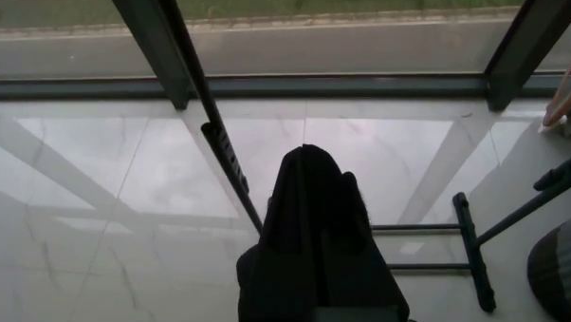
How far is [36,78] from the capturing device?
1586 millimetres

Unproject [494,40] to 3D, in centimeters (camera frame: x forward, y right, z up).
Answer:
(125.7, 82.7, 47.8)

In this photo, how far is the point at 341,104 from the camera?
1.42 metres

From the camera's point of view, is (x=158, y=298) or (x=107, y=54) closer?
(x=158, y=298)

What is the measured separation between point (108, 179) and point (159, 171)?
0.756ft

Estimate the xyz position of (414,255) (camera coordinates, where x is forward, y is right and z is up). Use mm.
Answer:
(1088, 449, -332)

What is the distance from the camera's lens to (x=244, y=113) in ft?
4.73

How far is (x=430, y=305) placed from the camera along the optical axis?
3.316ft

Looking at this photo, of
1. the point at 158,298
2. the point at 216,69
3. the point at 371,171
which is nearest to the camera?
the point at 158,298

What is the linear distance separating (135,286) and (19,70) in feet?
4.30

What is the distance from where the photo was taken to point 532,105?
4.422 feet

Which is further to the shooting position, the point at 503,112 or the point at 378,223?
the point at 503,112

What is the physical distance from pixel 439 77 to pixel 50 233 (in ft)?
5.83

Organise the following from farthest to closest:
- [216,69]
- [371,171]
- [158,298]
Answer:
[216,69], [371,171], [158,298]

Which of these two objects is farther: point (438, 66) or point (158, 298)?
point (438, 66)

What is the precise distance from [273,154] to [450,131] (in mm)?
747

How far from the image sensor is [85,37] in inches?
53.04

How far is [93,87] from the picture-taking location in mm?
1527

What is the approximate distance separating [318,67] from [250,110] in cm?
36.4

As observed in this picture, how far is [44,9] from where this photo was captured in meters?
1.25

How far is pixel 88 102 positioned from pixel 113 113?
179 mm

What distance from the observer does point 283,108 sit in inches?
56.54

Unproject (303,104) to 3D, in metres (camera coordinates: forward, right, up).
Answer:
(1.439, 0.081, 0.257)
